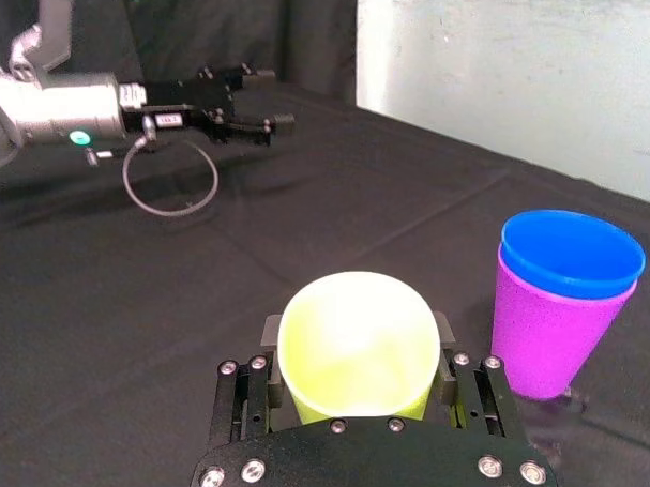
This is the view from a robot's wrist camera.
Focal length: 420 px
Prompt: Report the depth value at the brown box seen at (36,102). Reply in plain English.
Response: I can't answer that: there isn't a brown box in the photo.

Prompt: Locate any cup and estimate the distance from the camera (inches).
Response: (357,354), 7.6 inches

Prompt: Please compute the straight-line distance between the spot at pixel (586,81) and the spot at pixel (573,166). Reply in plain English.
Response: The Euclidean distance from the spot at pixel (586,81) to the spot at pixel (573,166) measures 5.5 inches.

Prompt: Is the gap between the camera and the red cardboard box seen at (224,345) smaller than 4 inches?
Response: I don't see the red cardboard box anywhere in the frame.

